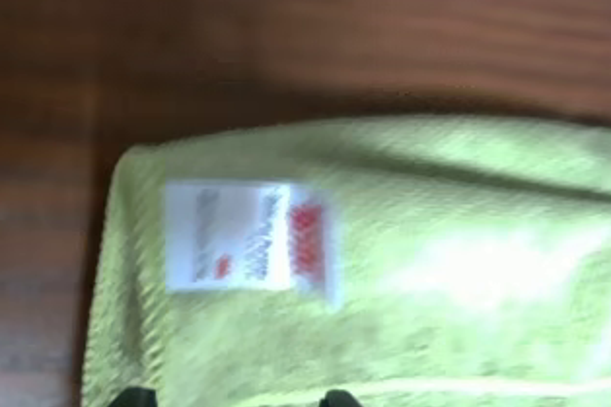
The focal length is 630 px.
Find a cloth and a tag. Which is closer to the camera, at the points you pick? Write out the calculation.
Cloth: at (584, 339), depth ≈ 19.6 cm
Tag: at (251, 242), depth ≈ 14.8 cm
Depths: 14.8 < 19.6
Answer: tag
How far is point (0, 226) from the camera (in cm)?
13.6
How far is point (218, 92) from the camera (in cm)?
15.0
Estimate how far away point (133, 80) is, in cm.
14.2
